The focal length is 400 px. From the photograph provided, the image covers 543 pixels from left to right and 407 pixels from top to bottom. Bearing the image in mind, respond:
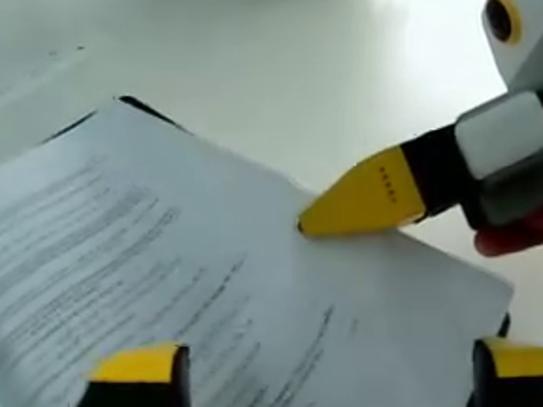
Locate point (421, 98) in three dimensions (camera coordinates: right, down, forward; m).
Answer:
(0.129, -0.090, 0.319)

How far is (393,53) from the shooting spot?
381 millimetres

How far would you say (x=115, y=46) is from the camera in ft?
1.266

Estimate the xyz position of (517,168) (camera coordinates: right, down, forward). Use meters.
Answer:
(0.080, -0.010, 0.112)

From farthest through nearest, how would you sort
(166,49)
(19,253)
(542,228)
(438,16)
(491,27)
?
1. (438,16)
2. (166,49)
3. (19,253)
4. (491,27)
5. (542,228)

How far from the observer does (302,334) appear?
0.165 metres

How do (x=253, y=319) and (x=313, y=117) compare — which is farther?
(x=313, y=117)

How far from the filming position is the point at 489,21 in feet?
0.522

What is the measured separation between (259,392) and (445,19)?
1.729 feet

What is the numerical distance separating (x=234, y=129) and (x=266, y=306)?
147 millimetres

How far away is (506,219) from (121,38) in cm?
42.1

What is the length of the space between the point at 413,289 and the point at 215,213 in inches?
4.34

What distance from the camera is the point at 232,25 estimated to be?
422 millimetres

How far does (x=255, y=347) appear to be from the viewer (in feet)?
0.531

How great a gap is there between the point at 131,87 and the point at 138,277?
201 mm

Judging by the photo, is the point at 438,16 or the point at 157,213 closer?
the point at 157,213

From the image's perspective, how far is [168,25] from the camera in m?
0.421

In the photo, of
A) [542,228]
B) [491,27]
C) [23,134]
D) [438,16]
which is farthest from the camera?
[438,16]

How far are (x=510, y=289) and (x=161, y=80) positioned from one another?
312mm

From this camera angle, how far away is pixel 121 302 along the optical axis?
6.92 inches

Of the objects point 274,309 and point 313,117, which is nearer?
point 274,309

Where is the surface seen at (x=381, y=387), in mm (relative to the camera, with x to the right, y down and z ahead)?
(42, 75, 144)

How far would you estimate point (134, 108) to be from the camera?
0.957 ft
